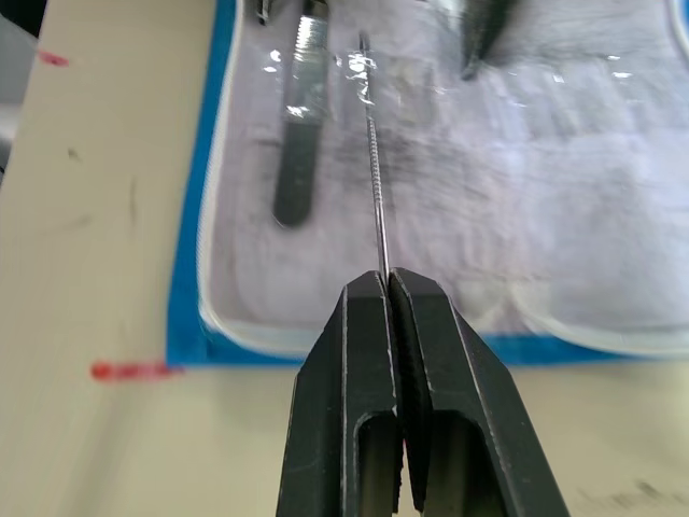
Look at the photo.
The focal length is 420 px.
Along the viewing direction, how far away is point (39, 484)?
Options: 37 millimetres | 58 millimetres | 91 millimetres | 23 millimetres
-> 91 millimetres
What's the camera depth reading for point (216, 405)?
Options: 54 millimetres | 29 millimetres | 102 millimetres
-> 102 millimetres
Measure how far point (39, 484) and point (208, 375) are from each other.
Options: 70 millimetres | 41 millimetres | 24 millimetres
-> 41 millimetres
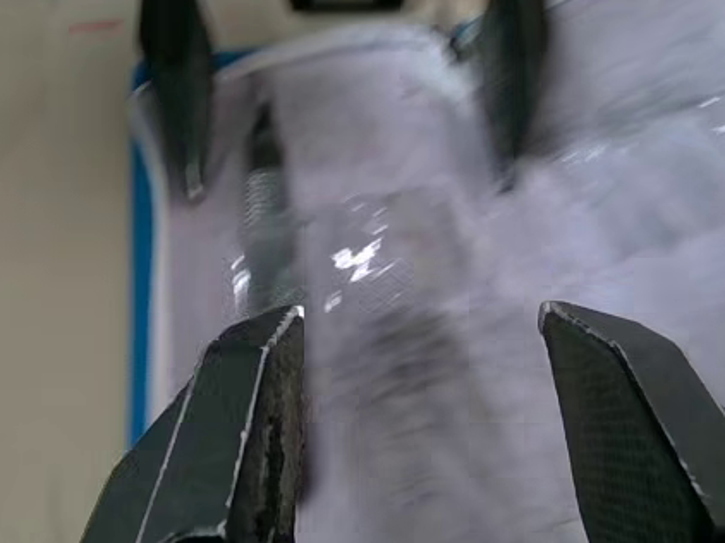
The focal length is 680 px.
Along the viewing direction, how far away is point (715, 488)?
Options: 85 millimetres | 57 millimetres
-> 57 millimetres
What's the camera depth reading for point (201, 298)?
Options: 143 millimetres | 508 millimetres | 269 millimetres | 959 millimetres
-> 143 millimetres
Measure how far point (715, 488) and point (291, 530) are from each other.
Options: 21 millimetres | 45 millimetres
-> 45 millimetres
